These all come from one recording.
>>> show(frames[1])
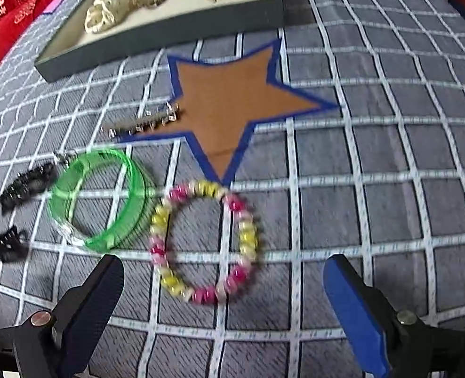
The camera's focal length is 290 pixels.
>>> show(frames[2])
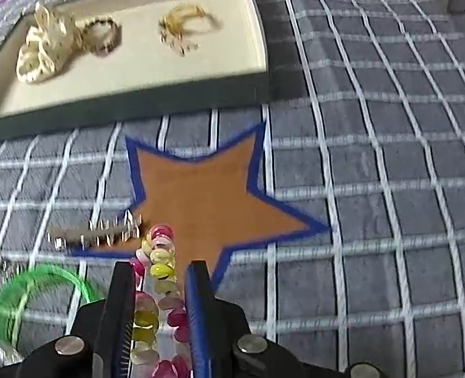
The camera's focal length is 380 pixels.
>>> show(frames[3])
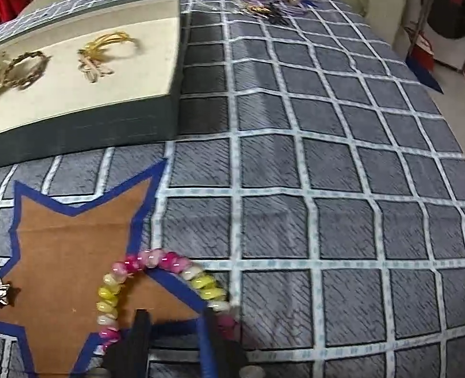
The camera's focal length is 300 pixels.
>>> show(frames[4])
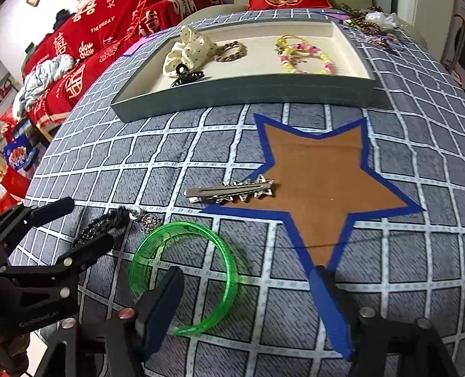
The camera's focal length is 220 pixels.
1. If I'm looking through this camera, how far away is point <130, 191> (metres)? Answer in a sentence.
It's roughly 0.19 m from the lens.
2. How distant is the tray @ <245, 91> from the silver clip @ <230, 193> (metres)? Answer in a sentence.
They're about 0.11 m apart.
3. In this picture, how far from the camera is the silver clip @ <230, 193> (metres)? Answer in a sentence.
It's about 0.15 m away.
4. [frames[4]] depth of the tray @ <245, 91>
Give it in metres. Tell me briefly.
Depth: 0.19 m.
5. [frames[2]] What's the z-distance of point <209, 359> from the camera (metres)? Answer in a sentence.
The depth is 0.08 m.
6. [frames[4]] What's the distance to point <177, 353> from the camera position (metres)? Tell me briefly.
Estimated at 0.11 m.
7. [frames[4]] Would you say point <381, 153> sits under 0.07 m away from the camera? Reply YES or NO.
NO
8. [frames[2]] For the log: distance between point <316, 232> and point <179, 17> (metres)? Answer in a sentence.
The distance is about 0.28 m.
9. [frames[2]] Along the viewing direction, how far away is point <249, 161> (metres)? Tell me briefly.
Roughly 0.26 m from the viewpoint.
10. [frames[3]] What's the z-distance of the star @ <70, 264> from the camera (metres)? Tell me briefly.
Approximately 0.13 m.
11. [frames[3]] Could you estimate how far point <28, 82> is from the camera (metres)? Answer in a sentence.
Its depth is about 0.23 m.
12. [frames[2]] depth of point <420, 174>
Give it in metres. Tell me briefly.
Roughly 0.24 m.
